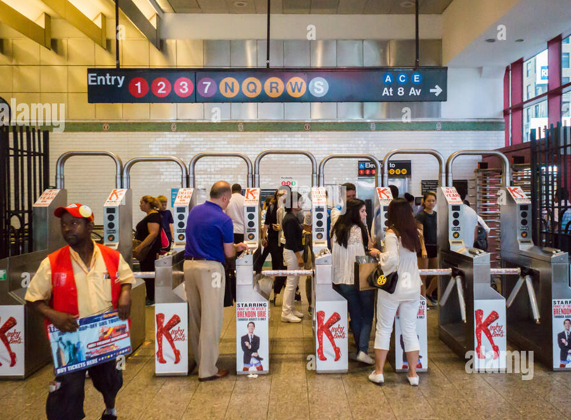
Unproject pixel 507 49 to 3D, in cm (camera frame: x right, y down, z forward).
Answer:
(396, -286, 913)

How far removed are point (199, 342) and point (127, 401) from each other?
79 cm

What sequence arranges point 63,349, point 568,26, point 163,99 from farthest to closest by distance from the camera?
point 568,26 > point 163,99 > point 63,349

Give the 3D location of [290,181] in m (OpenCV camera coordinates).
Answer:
(0.12, -0.59, 10.64)

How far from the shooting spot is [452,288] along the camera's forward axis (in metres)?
5.80

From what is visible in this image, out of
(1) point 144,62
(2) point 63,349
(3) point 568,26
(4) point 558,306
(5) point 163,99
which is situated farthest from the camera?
(1) point 144,62

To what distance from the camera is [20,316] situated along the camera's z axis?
4708mm

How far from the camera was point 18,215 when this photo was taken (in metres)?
6.37

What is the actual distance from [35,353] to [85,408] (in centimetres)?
125

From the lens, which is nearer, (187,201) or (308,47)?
(187,201)

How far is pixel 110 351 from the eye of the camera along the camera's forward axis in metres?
3.04

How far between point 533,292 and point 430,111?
20.7 ft

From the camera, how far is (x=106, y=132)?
34.5 feet

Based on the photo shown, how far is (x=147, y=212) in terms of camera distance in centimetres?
715

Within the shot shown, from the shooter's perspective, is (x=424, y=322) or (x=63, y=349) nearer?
(x=63, y=349)

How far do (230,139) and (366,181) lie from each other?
2.88 meters

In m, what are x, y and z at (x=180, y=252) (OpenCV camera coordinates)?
(-1.08, 0.44, 5.39)

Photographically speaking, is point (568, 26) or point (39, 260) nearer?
point (39, 260)

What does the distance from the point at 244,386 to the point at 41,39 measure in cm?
801

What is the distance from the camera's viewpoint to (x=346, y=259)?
4826 millimetres

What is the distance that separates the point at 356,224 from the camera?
488 cm

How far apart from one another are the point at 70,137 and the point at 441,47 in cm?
768

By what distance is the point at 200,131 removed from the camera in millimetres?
10570
